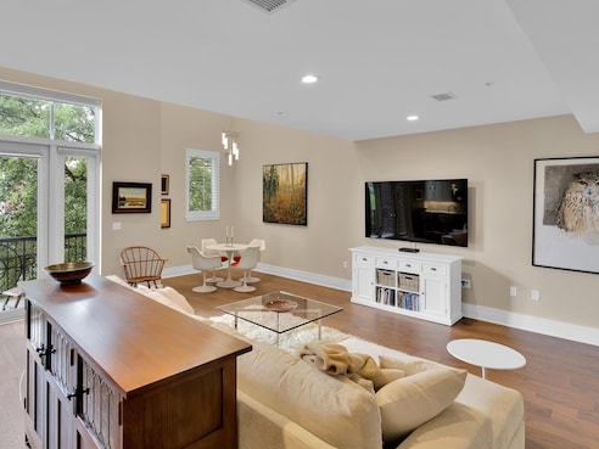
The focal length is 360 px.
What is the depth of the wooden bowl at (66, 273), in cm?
222.9
